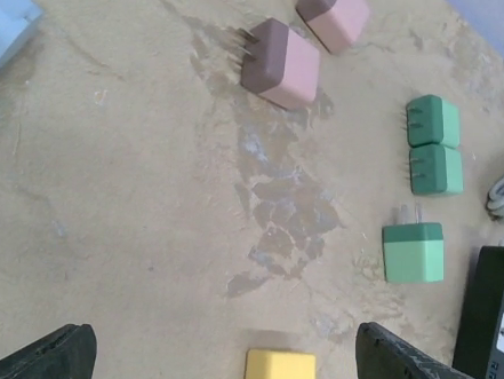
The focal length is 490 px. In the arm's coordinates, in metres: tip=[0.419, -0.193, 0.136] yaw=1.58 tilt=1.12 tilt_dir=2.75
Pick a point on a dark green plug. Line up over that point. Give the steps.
Dark green plug: pixel (431, 112)
Where the gripper would land: (78, 331)
Gap right in the image: about 0.278 m
Gap up in the image: about 0.179 m
Image right, in the arm's axes = (cos(yaw), sin(yaw)) = (cos(1.58), sin(1.58)) = (-0.009, 1.000)
Image up, in the arm's axes = (-sin(yaw), cos(yaw)) = (-1.000, -0.009)
Move = gap right * image right + gap up * image up = 0.278 * (-0.009, 1.000) + 0.179 * (-1.000, -0.009) = (-0.182, 0.276) m
Target = tip + move = (0.419, -0.193) + (-0.182, 0.276) = (0.237, 0.083) m
Length of the move = sqrt((-0.182)^2 + 0.276^2) = 0.331 m
Lined up before the move (within 0.02 m)? 0.331 >= 0.02, so no
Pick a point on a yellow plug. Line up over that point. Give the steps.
Yellow plug: pixel (279, 372)
Where the gripper would land: (78, 331)
Gap right in the image: about 0.111 m
Gap up in the image: about -0.024 m
Image right, in the arm's axes = (cos(yaw), sin(yaw)) = (cos(1.58), sin(1.58)) = (-0.009, 1.000)
Image up, in the arm's axes = (-sin(yaw), cos(yaw)) = (-1.000, -0.009)
Move = gap right * image right + gap up * image up = 0.111 * (-0.009, 1.000) + (-0.024) * (-1.000, -0.009) = (0.023, 0.111) m
Target = tip + move = (0.419, -0.193) + (0.023, 0.111) = (0.442, -0.082) m
Length of the move = sqrt(0.023^2 + 0.111^2) = 0.113 m
Lined up before the move (within 0.02 m)? 0.113 >= 0.02, so no
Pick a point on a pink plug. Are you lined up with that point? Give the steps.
Pink plug: pixel (279, 64)
Where the gripper would land: (78, 331)
Gap right in the image: about 0.103 m
Gap up in the image: about 0.161 m
Image right, in the arm's axes = (cos(yaw), sin(yaw)) = (cos(1.58), sin(1.58)) = (-0.009, 1.000)
Image up, in the arm's axes = (-sin(yaw), cos(yaw)) = (-1.000, -0.009)
Move = gap right * image right + gap up * image up = 0.103 * (-0.009, 1.000) + 0.161 * (-1.000, -0.009) = (-0.162, 0.102) m
Target = tip + move = (0.419, -0.193) + (-0.162, 0.102) = (0.257, -0.091) m
Length of the move = sqrt((-0.162)^2 + 0.102^2) = 0.191 m
Lined up (within 0.02 m)? 0.191 >= 0.02, so no
